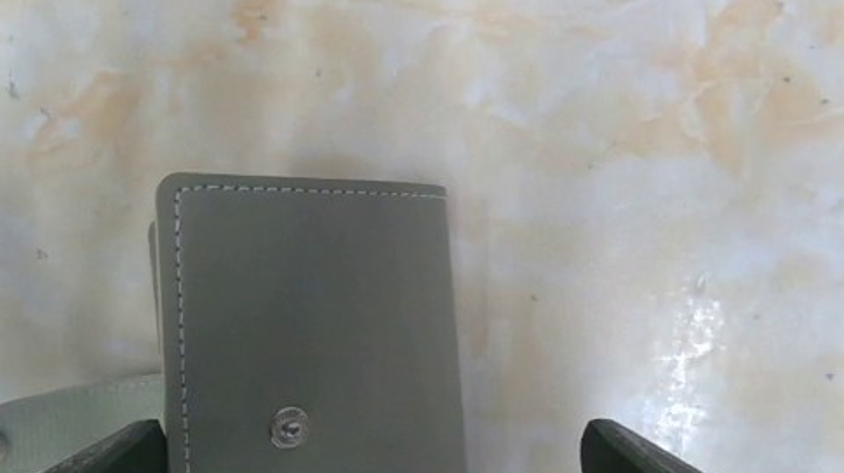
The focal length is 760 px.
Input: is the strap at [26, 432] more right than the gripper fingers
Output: no
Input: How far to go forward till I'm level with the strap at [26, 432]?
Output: For the fingertips to be even with the strap at [26, 432], the arm must advance 0.7 inches.
